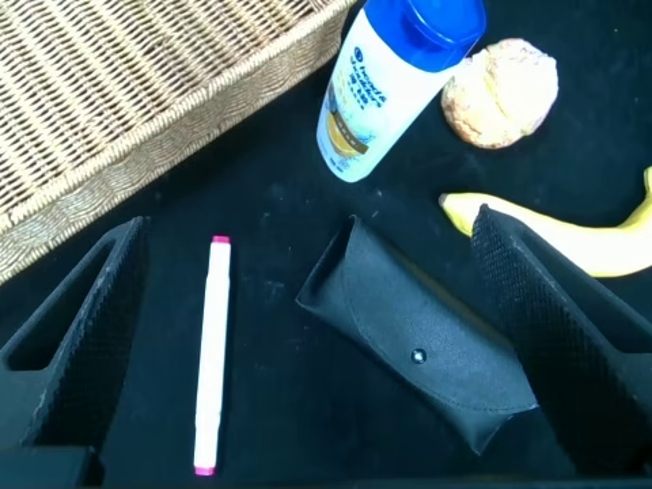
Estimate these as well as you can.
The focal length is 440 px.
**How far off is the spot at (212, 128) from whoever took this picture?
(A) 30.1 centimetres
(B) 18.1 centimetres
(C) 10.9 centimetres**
A

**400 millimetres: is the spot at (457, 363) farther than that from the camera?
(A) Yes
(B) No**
B

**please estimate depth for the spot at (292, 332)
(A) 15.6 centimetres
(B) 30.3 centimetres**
B

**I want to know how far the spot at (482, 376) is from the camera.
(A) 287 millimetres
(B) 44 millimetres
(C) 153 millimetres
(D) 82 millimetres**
A

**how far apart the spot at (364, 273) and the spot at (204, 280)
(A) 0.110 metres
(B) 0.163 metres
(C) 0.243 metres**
A

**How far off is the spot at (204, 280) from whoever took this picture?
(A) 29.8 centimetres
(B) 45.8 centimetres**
A

